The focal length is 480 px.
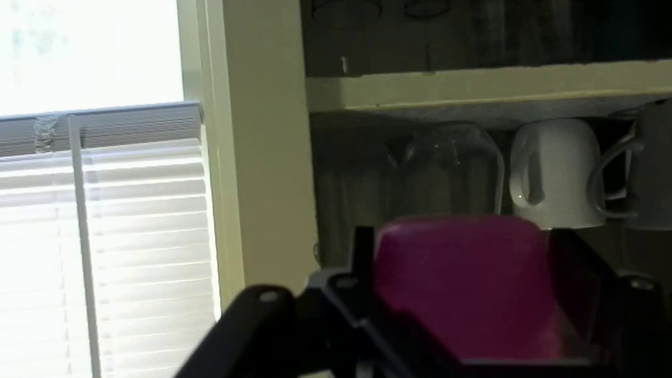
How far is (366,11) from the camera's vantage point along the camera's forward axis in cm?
57.4

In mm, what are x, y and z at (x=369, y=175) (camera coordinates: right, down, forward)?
(29, -11, 404)

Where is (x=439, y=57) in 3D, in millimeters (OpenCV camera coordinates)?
(134, -170, 617)

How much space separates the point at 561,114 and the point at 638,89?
71 millimetres

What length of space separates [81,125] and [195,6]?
20.6cm

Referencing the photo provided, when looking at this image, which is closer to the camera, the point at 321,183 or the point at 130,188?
the point at 321,183

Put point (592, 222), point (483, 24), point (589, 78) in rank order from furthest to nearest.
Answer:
point (483, 24)
point (592, 222)
point (589, 78)

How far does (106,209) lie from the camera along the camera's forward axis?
60.6cm

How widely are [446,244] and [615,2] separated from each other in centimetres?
58.3

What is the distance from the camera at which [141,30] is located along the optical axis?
2.197ft

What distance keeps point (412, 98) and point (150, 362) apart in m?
0.501

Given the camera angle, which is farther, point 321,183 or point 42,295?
point 42,295

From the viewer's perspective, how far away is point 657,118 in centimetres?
35.6

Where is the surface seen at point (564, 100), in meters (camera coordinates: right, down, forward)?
(0.160, -0.062, 0.328)

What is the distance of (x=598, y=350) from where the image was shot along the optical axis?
0.124 m

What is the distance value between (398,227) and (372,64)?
49.9cm

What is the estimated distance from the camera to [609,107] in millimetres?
365

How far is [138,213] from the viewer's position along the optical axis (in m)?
0.609

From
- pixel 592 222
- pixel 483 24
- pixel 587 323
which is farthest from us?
pixel 483 24

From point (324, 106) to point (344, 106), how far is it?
13mm

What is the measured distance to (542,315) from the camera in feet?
0.472

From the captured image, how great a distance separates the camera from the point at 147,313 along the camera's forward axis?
61.5 cm
